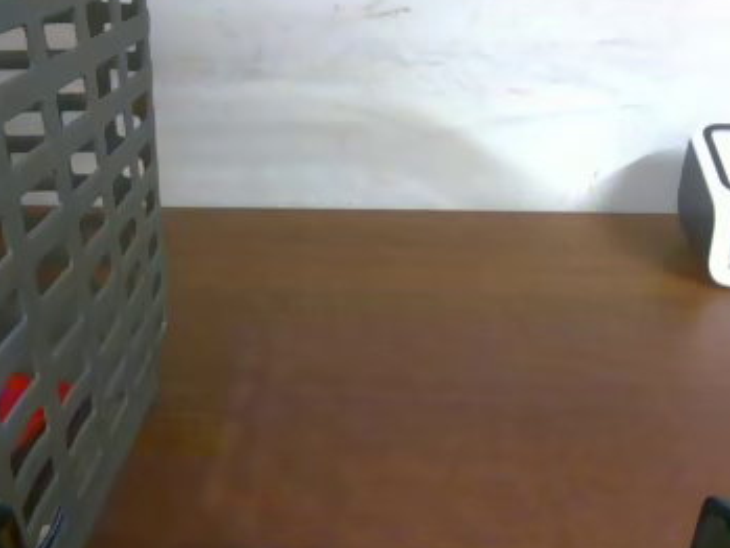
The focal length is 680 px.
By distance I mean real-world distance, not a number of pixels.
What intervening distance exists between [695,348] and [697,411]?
6.5 centimetres

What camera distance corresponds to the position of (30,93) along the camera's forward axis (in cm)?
20.1

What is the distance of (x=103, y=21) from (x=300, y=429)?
219 millimetres

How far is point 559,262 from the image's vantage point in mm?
536

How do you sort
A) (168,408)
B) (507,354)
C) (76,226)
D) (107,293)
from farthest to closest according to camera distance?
1. (507,354)
2. (168,408)
3. (107,293)
4. (76,226)

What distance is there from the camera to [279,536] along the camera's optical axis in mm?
303

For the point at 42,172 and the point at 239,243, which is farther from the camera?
the point at 239,243

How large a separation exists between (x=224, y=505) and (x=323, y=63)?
394 mm

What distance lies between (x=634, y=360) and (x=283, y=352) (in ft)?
0.721

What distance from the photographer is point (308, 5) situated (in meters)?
0.565

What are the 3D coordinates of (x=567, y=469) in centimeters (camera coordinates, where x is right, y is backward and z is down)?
(10.2, -33.8, 9.9)

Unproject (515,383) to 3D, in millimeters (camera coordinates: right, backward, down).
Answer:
(89, -401, 65)

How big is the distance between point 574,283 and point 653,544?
24.0 cm

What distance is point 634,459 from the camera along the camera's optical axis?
1.125 ft

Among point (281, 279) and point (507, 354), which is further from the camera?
point (281, 279)

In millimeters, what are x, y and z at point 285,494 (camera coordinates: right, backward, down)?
(-39, -326, 107)

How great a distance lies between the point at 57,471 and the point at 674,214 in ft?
1.820

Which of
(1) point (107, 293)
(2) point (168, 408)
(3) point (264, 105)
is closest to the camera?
(1) point (107, 293)

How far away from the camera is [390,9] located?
56.0cm

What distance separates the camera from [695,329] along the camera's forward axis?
44.8cm

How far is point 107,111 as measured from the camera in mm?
269

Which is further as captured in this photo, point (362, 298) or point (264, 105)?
point (264, 105)

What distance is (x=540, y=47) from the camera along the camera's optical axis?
22.14 inches
